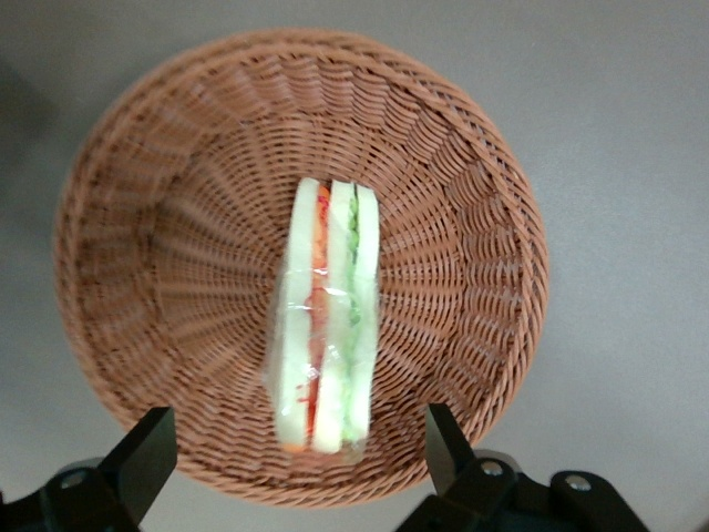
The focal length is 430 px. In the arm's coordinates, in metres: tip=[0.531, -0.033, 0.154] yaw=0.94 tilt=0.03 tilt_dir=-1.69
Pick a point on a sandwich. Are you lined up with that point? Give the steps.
Sandwich: at (322, 321)
Where the gripper would land: (334, 365)
Gap right in the picture ≈ -0.006 m
Gap up in the picture ≈ 0.018 m
Picture right, in the arm's axes = (cos(yaw), sin(yaw)) = (cos(0.94), sin(0.94)) = (0.590, 0.808)
Picture up, in the arm's axes = (-sin(yaw), cos(yaw)) = (-0.808, 0.590)
Move = gap right × picture right + gap up × picture up = -0.006 × (0.590, 0.808) + 0.018 × (-0.808, 0.590) = (-0.018, 0.006) m
Goal = tip + move = (0.531, -0.033) + (-0.018, 0.006) = (0.513, -0.027) m
Length of the move = √((-0.018)² + 0.006²) = 0.019 m
Lined up (within 0.02 m)? 0.019 < 0.02, so yes
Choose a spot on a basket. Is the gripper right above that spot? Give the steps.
Basket: at (167, 254)
Where the gripper would land: (334, 365)
Gap right in the picture ≈ -0.120 m
Gap up in the picture ≈ 0.040 m
Picture right, in the arm's axes = (cos(yaw), sin(yaw)) = (cos(0.94), sin(0.94)) = (0.590, 0.808)
Picture up, in the arm's axes = (-sin(yaw), cos(yaw)) = (-0.808, 0.590)
Move = gap right × picture right + gap up × picture up = -0.120 × (0.590, 0.808) + 0.040 × (-0.808, 0.590) = (-0.103, -0.073) m
Goal = tip + move = (0.531, -0.033) + (-0.103, -0.073) = (0.428, -0.106) m
Length of the move = √((-0.103)² + (-0.073)²) = 0.126 m
Lined up (within 0.02 m)? 0.126 ≥ 0.02, so no
